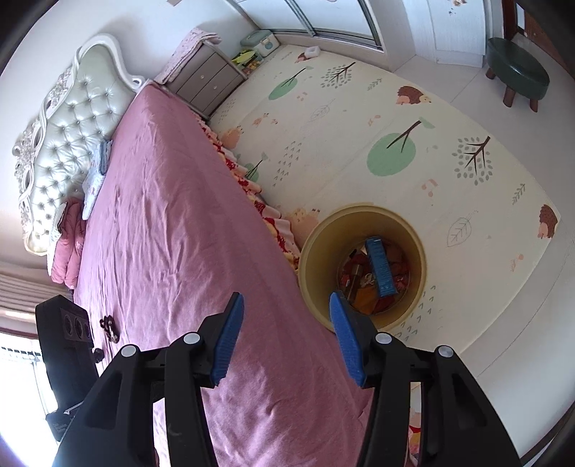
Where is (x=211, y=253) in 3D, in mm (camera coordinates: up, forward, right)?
(-20, 339, -120)

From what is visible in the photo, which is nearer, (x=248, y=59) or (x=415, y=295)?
(x=415, y=295)

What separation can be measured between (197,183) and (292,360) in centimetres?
40.2

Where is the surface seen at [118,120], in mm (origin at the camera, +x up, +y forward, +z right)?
(891, 1090, -1249)

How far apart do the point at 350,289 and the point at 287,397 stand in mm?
477

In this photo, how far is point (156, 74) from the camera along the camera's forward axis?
3.542 ft

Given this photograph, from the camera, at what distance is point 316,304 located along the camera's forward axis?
464mm

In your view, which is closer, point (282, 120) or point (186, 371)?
point (186, 371)

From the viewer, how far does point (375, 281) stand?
597mm

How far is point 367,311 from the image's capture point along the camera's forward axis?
0.613 metres

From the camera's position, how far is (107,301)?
0.553 m

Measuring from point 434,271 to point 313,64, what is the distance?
4.060 feet

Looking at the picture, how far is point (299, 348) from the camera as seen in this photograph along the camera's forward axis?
11.52 inches

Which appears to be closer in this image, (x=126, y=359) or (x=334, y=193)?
(x=126, y=359)

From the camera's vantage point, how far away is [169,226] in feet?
1.266

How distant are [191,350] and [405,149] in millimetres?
855

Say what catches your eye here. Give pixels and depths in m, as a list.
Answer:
- round yellow plastic bin (363, 266): 0.656 m
- cream tree-patterned play mat (413, 144): 0.660 m

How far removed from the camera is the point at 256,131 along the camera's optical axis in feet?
3.490
